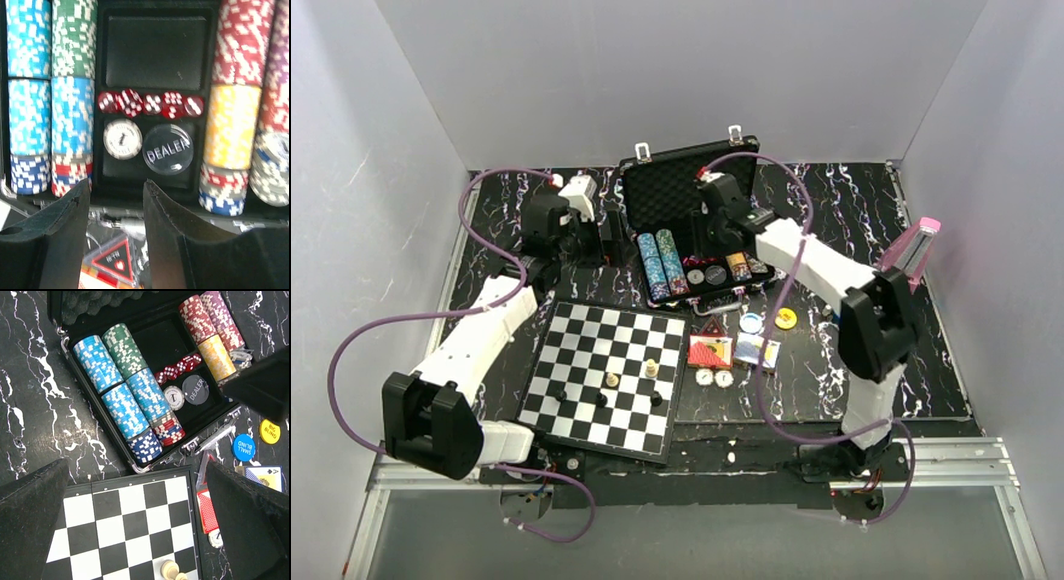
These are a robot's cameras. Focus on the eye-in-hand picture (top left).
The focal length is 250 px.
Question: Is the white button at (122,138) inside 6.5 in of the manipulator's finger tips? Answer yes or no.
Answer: Yes.

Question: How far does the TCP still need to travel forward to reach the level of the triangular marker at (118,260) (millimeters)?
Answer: Approx. 7 mm.

